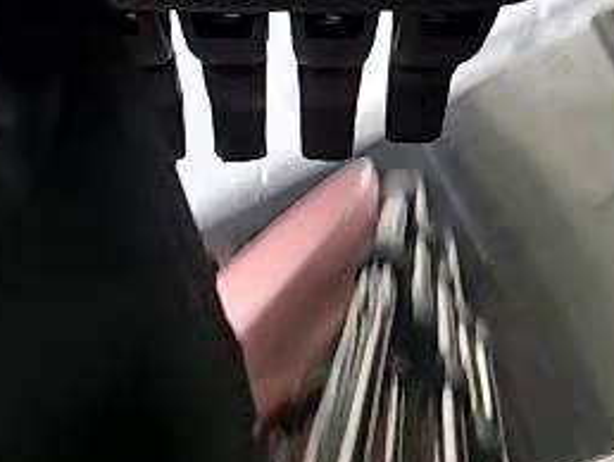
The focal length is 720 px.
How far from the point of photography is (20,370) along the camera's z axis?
60mm

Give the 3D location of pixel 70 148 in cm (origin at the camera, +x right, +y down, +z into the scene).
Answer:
(-1.9, -0.6, 5.5)

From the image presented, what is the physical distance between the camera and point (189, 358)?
2.72 inches

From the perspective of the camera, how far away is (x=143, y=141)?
0.061 m

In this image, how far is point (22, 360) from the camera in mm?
59

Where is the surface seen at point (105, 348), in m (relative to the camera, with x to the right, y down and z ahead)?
(-0.018, 0.010, 0.062)

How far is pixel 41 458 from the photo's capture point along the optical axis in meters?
0.065

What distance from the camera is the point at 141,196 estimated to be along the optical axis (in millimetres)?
61

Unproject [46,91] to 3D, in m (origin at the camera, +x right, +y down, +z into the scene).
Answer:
(-0.020, -0.011, 0.053)

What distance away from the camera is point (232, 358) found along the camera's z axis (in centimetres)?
7.9

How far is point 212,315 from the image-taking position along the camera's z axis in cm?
7.3

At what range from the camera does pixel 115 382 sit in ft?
0.211
